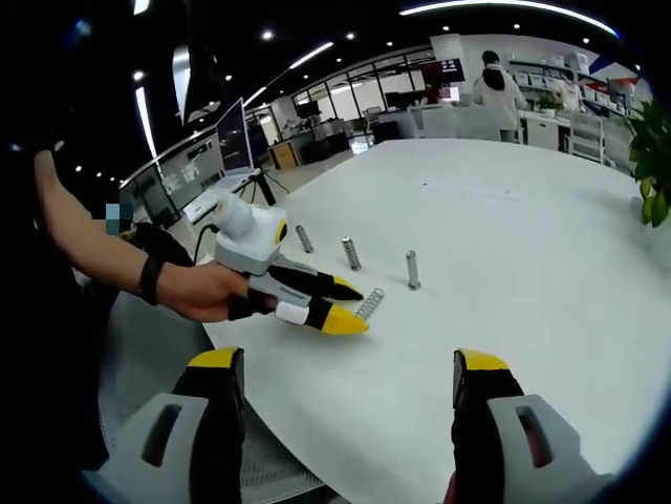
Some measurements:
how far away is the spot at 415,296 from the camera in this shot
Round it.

approx. 28 cm

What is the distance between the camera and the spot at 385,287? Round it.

approx. 31 cm

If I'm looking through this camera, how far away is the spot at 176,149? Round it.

approx. 408 cm

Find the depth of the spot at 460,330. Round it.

approx. 22 cm

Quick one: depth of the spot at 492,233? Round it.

approx. 32 cm

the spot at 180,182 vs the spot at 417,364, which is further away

the spot at 180,182

